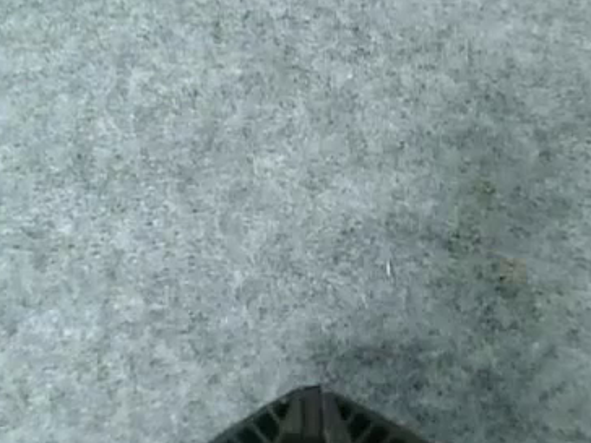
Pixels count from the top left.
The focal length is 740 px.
depth of pixel 56,250: 0.13 meters
real distance pixel 424,406 to pixel 33,73: 0.09 meters
camera range to pixel 431,23: 0.14 meters
estimated 3D distance, pixel 56,250 to pixel 452,404: 0.07 meters
farther item, pixel 369,424 vs pixel 33,73: Pixel 33,73
depth of pixel 424,406: 0.12 meters
depth to pixel 452,404: 0.12 meters
